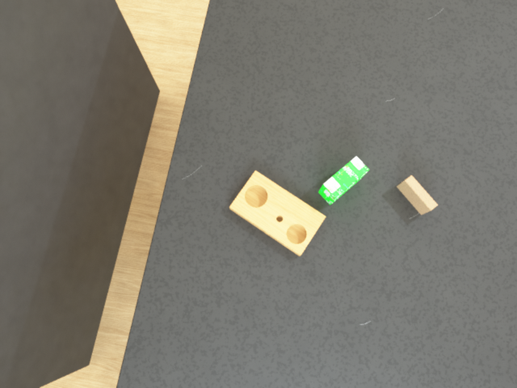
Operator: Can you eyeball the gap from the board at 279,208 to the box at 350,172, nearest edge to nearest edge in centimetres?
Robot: 2.3
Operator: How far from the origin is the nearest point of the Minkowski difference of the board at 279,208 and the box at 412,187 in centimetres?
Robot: 12.8
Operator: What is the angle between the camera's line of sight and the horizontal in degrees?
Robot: 77
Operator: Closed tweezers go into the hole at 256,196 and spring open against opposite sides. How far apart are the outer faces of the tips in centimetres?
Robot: 3.6
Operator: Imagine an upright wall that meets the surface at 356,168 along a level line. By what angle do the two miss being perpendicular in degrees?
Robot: 0
